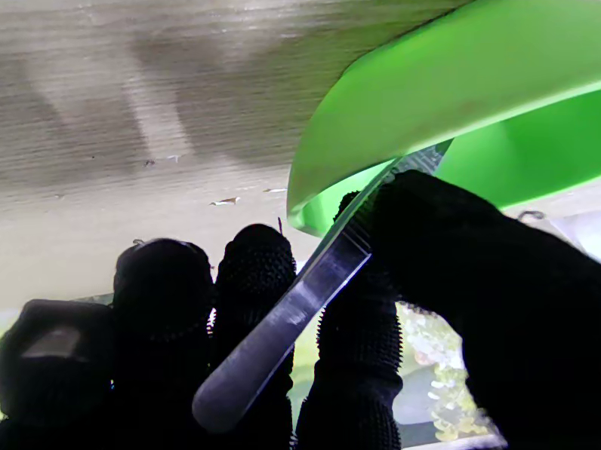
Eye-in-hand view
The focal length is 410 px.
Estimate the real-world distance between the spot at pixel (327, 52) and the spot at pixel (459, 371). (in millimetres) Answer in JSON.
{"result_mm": 438}
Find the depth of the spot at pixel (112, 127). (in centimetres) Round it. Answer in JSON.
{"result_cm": 12}
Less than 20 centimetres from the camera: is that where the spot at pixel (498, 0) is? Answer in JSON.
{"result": true}
